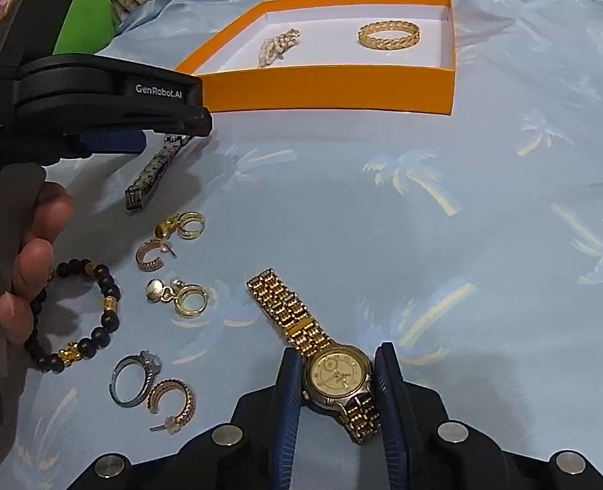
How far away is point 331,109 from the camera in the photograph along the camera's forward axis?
0.798ft

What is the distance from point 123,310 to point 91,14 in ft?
2.010

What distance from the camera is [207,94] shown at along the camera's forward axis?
0.853ft

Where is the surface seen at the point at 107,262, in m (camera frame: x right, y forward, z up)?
(-0.100, 0.184, -0.008)

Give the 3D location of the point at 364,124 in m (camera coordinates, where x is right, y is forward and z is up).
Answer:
(0.036, 0.224, 0.072)

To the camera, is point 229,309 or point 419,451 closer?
point 419,451

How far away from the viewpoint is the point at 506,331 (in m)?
0.122

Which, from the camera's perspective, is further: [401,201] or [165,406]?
[401,201]

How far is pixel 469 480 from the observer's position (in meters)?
0.057

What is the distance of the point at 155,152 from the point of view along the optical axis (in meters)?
0.249

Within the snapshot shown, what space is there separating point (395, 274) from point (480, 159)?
0.091 metres

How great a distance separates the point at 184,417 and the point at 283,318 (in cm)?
5.0

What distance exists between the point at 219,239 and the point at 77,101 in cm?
9.1

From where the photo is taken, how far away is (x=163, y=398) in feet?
0.422

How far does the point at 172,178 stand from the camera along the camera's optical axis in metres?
0.222

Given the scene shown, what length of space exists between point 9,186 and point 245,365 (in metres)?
0.116

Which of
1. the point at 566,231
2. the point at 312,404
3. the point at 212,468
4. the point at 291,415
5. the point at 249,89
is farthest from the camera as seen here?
the point at 249,89

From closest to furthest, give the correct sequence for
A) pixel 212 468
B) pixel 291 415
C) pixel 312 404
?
pixel 212 468 < pixel 291 415 < pixel 312 404

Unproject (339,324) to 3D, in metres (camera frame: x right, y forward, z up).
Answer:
(0.014, 0.138, -0.028)

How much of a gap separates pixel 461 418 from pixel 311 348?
5.5cm

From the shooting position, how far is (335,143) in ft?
0.703

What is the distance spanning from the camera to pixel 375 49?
0.993 feet

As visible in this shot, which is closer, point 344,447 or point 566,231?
point 344,447
